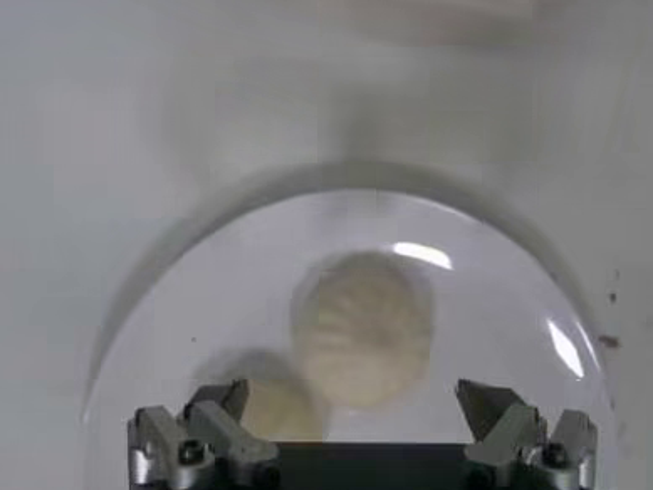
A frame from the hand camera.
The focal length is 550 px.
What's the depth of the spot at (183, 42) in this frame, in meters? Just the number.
0.340

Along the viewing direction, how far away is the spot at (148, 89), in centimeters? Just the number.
33.7

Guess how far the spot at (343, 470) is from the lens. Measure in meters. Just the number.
0.151

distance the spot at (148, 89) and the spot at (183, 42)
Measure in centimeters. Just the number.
3.6

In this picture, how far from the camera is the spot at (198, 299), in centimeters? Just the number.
31.6

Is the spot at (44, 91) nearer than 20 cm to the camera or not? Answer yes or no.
no

